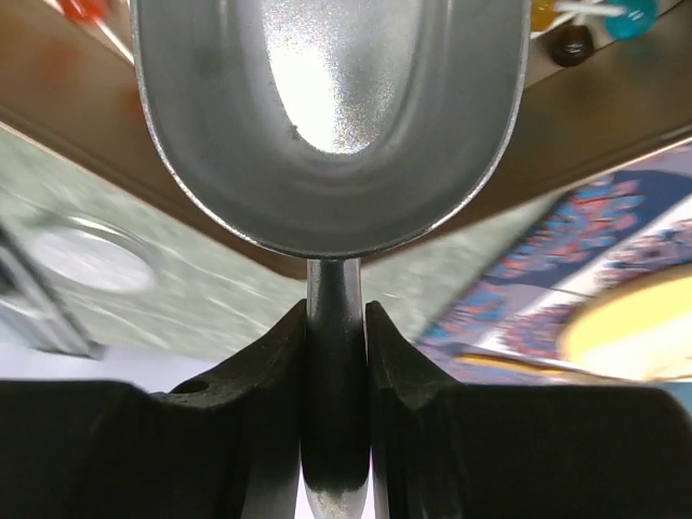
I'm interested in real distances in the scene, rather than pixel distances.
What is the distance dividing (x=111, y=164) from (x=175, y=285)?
207 mm

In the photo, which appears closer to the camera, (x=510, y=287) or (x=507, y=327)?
(x=510, y=287)

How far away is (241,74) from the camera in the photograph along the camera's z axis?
11.1 cm

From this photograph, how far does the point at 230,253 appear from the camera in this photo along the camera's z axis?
29.6cm

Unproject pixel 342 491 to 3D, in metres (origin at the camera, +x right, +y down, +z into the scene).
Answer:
(-0.003, 0.062, 0.113)

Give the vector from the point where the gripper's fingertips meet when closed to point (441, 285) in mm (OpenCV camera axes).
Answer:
(69, 2, 161)

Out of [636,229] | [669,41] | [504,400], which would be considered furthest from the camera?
[636,229]

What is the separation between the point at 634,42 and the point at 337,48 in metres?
0.109

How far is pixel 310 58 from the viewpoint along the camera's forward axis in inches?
4.60

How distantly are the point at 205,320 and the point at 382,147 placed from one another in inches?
13.14

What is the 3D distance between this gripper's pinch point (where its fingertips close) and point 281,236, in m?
0.044

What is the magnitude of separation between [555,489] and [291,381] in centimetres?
7.9

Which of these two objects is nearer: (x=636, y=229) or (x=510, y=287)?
(x=636, y=229)

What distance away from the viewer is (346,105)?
0.403ft

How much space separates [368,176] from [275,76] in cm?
3.8

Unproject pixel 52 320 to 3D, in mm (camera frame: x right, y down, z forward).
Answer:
(-312, 65, 434)

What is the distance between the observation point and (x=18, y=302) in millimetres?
397

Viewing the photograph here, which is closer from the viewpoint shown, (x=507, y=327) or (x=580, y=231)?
(x=580, y=231)

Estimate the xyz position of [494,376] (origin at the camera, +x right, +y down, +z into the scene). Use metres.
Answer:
(0.154, 0.131, 0.466)

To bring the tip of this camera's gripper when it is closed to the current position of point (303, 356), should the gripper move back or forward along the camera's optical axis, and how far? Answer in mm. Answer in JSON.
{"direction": "back", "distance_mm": 27}

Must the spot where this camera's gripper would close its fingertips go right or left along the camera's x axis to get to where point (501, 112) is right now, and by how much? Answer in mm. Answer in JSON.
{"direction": "right", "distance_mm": 42}

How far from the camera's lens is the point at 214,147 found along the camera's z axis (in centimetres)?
10.9

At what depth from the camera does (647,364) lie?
37.3 cm

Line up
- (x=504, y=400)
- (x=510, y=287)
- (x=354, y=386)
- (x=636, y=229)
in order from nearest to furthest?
(x=504, y=400) < (x=354, y=386) < (x=636, y=229) < (x=510, y=287)

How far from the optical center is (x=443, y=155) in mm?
117

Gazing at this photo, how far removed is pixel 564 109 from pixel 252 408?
15.7cm

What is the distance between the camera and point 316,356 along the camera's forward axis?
0.119 metres
